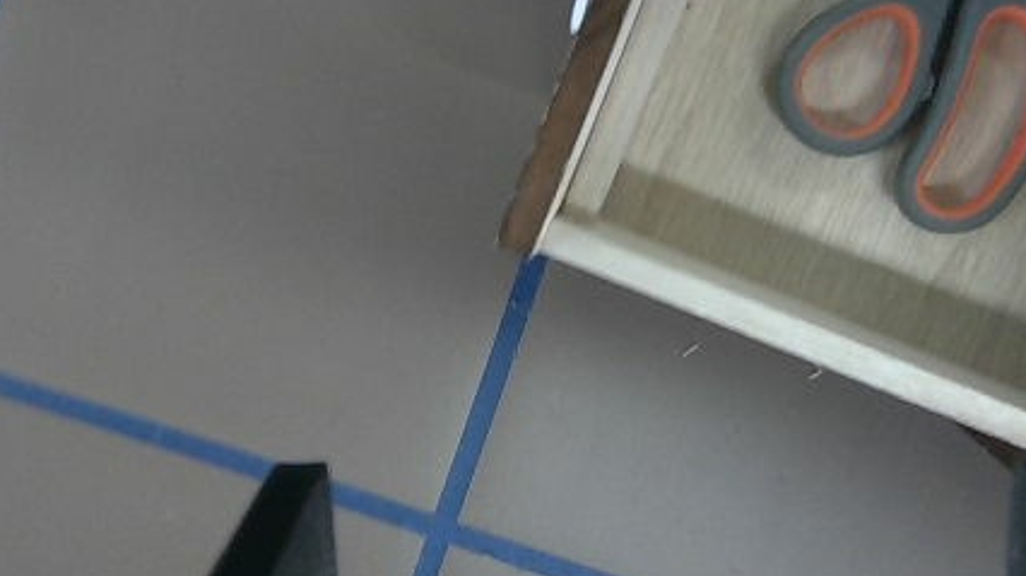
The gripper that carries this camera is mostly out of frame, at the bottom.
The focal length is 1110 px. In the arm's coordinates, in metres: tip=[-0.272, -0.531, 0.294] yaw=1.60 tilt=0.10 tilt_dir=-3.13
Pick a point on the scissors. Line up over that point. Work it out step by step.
Scissors: at (952, 37)
Spot straight below the gripper: (607, 300)
Error right in the image ≈ 0.102 m
Error up in the image ≈ 0.095 m
Image right, in the arm's axes = (cos(yaw), sin(yaw)) = (cos(1.60), sin(1.60)) = (-0.029, 1.000)
Image up, in the arm's axes = (-sin(yaw), cos(yaw)) = (-1.000, -0.029)
Move = error right · image right + error up · image up = 0.102 · (-0.029, 1.000) + 0.095 · (-1.000, -0.029) = (-0.098, 0.099) m
Target = tip + move = (-0.272, -0.531) + (-0.098, 0.099) = (-0.370, -0.432) m
Length of the move = √((-0.098)² + 0.099²) = 0.139 m
Lined up to begin with (within 0.02 m)? 0.139 ≥ 0.02, so no
